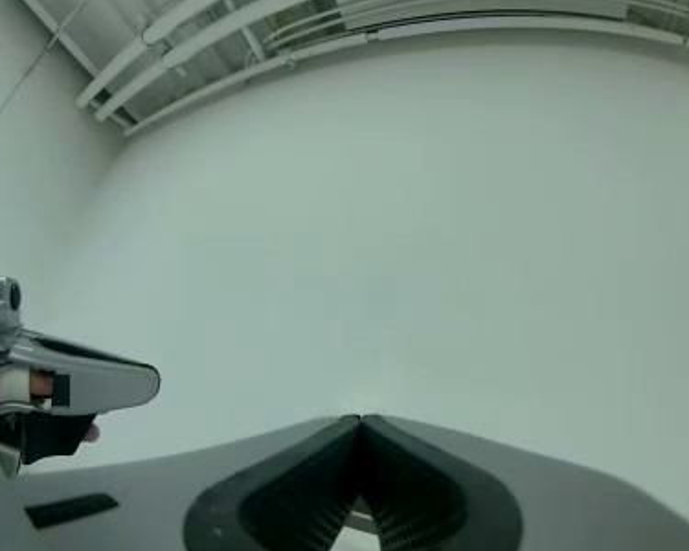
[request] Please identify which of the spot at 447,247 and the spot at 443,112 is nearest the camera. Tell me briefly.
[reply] The spot at 447,247 sits closer.
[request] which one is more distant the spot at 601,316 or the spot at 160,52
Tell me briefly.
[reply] That's the spot at 160,52.
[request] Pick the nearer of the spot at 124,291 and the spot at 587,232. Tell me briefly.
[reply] The spot at 587,232 is nearer.
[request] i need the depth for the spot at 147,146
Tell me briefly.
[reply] It's about 1475 millimetres away.
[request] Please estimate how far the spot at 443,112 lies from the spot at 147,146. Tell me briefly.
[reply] Just about 1746 millimetres.
